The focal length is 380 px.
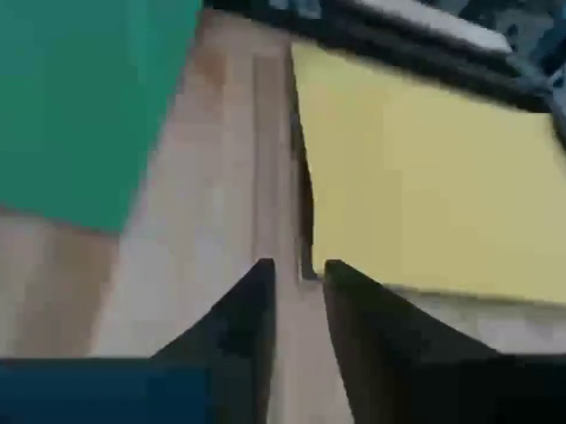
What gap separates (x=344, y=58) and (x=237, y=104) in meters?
0.14

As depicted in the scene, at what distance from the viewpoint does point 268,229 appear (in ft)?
0.72

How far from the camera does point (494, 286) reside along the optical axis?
0.26 m

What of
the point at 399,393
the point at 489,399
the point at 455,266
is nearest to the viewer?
the point at 489,399

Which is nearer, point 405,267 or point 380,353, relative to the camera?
point 380,353

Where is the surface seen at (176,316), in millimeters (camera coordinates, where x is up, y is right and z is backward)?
(-48, -49, -173)

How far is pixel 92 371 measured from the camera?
34 millimetres

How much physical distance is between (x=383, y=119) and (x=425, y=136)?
0.132ft

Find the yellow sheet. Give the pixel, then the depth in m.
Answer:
[435, 200], 0.288 m

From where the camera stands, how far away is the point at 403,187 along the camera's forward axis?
0.926 ft

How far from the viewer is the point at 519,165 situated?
360mm

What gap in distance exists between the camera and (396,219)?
261 millimetres

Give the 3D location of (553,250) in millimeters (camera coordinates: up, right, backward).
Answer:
(-30, 212, -304)

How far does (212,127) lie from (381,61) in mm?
215

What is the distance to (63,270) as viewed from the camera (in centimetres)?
16.6

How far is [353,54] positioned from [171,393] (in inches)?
15.01

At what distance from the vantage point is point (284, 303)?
19.7 cm

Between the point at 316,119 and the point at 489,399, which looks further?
the point at 316,119
